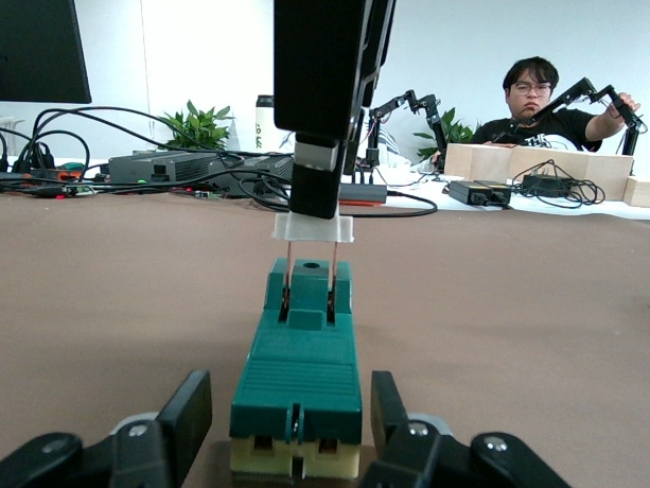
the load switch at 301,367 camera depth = 15.1 centimeters
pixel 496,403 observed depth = 18.4 centimeters
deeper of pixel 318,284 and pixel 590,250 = pixel 590,250
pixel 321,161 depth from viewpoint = 17.6 centimeters
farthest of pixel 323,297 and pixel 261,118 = pixel 261,118
